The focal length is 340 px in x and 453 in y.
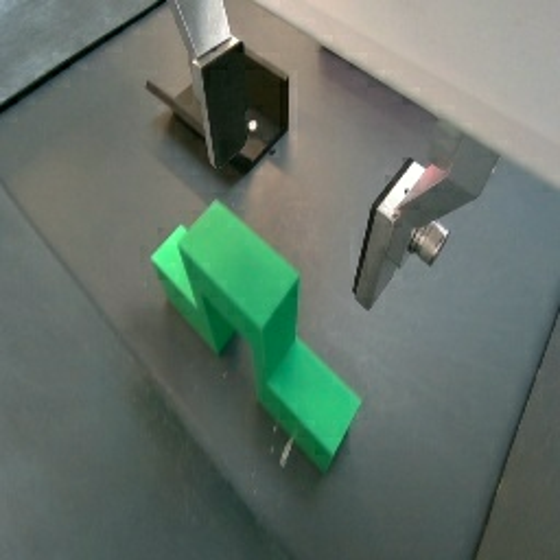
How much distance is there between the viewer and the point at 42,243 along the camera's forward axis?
0.299 metres

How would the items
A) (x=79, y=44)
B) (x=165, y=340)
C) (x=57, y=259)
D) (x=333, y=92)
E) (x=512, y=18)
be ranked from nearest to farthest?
(x=512, y=18), (x=165, y=340), (x=57, y=259), (x=333, y=92), (x=79, y=44)

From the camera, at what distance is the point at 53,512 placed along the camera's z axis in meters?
0.158

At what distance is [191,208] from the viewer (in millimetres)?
326

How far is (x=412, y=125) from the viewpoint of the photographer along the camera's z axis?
0.369 m

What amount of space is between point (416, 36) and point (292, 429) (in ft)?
0.642

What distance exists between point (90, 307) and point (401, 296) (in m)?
0.252

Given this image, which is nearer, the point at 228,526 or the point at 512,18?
the point at 512,18

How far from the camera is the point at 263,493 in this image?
0.736ft

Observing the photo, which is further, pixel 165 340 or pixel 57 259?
pixel 57 259

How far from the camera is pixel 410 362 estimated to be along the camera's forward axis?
10.21 inches

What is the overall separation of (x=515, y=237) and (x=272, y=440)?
256mm

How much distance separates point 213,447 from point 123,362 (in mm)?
80

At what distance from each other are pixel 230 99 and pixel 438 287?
0.215m

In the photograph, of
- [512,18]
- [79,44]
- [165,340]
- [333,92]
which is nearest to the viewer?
[512,18]

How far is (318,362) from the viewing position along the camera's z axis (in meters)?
0.213

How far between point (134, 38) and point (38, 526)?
446mm

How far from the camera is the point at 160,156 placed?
0.356 m

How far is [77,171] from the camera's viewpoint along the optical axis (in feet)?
1.147

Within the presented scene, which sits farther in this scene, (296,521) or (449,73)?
(296,521)

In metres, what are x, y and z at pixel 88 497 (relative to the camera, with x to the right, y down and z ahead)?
(-0.093, 0.082, 0.170)

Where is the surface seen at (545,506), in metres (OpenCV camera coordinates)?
(0.157, 0.098, 0.196)

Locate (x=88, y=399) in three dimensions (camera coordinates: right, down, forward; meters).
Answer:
(-0.114, 0.055, 0.209)
